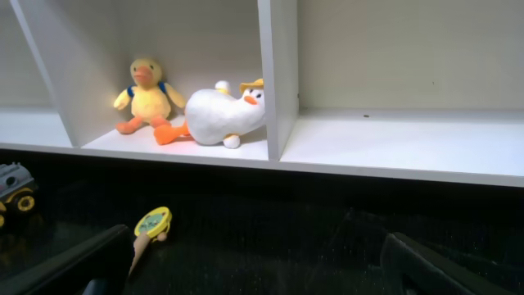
- find the forward offset of the rattle at <151, 225> from the fingertips along the tool axis
Answer in mm.
- 175 millimetres
- How far do I shift left or right to line up with the rattle at <151, 225> in mm?
- Left: 141 millimetres
